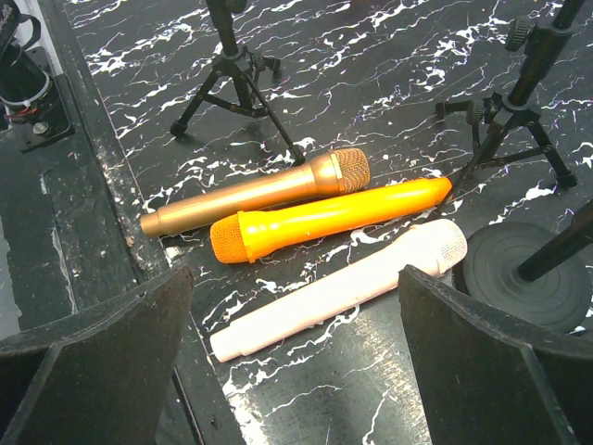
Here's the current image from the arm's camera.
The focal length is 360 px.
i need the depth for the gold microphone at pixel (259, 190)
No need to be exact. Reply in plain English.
It's roughly 0.36 m from the lens.

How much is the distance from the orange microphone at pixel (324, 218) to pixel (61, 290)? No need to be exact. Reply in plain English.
Roughly 0.28 m in a straight line.

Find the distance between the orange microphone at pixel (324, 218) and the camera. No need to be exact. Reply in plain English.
0.34 m, roughly.

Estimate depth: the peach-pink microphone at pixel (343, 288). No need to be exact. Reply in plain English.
Roughly 0.31 m from the viewpoint.

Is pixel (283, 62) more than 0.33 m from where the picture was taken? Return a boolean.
True

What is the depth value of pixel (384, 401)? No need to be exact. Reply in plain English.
Close to 0.29 m.

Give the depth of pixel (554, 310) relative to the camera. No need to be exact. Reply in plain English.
0.30 m, roughly.

